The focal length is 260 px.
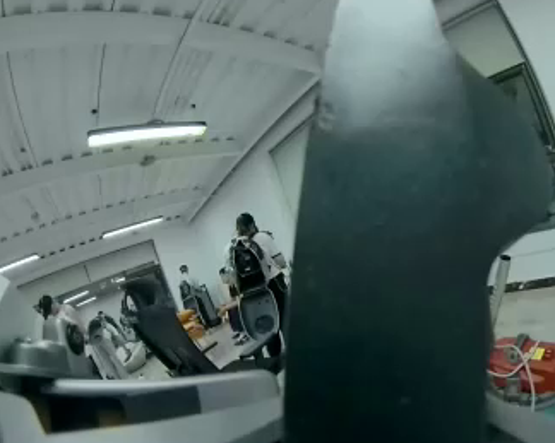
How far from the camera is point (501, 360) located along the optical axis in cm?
52.1

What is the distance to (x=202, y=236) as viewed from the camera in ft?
20.633

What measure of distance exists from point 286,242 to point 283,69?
7.257ft

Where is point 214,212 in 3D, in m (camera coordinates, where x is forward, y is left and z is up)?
(5.565, 1.270, 0.178)

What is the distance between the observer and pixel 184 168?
14.385 ft

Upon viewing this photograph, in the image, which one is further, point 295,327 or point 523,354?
point 523,354

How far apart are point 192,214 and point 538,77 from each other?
6542 millimetres

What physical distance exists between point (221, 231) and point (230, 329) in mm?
1908

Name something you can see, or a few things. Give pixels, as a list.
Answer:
- nozzle (391, 240)

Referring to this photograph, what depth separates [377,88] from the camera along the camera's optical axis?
2.42 inches

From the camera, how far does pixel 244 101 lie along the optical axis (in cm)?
315.7

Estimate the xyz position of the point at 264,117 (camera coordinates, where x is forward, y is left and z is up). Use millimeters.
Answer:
(3497, 219, 1375)

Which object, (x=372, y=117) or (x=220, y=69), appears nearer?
(x=372, y=117)

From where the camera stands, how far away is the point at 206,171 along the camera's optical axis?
4.815 m

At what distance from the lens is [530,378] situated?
403 millimetres

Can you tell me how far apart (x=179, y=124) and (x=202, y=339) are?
3059 millimetres

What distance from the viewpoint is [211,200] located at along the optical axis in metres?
5.593

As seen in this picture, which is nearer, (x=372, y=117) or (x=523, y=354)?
(x=372, y=117)
